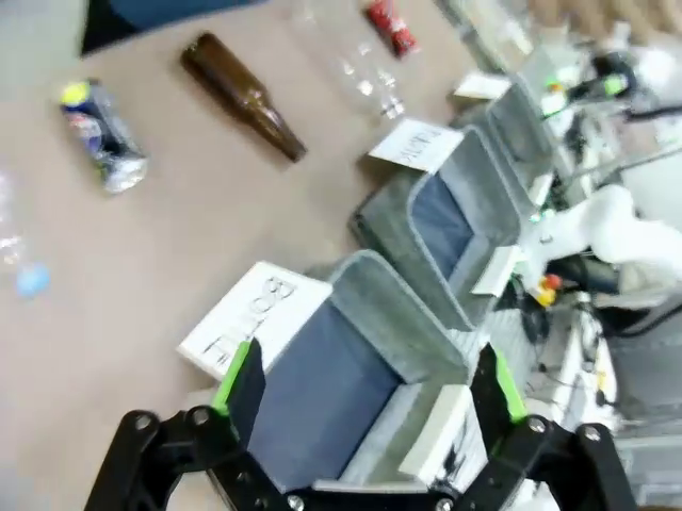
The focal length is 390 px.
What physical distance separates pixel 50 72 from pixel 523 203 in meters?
0.79

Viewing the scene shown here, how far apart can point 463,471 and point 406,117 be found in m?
0.77

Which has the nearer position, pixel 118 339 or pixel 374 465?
pixel 118 339

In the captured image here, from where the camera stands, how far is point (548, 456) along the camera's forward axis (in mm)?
83

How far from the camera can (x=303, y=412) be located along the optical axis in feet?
1.40

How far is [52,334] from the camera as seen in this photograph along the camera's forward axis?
11.17 inches

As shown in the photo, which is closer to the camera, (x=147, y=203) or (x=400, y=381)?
(x=147, y=203)

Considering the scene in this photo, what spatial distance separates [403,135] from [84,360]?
508 mm

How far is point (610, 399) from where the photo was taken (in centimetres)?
121.4

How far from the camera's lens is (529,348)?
1063 mm

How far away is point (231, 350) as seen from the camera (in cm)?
33.6

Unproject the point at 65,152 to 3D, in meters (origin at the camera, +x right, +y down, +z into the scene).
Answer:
(-0.282, -0.111, 0.313)

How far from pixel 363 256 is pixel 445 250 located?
272 mm

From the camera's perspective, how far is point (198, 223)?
0.40 m

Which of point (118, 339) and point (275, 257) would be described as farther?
point (275, 257)

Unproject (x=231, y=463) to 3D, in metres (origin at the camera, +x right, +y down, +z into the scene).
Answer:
(-0.026, 0.048, 0.081)

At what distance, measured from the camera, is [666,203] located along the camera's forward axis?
2.65m

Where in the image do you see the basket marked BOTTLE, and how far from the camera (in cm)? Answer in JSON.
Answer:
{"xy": [394, 309], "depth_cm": 45.5}
